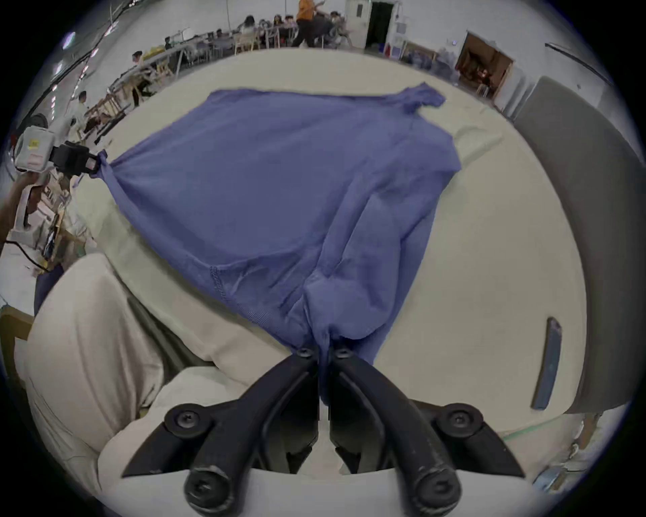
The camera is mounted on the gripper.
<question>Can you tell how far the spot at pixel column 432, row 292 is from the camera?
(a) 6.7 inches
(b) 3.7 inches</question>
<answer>a</answer>
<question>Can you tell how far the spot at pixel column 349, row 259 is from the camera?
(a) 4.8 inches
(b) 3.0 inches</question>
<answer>a</answer>
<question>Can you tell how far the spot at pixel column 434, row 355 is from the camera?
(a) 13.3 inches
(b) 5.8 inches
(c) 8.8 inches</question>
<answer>b</answer>
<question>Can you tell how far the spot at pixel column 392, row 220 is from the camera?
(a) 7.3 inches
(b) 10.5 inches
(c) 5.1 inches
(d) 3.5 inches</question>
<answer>c</answer>
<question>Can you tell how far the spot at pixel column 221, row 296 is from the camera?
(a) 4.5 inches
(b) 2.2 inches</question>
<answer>a</answer>
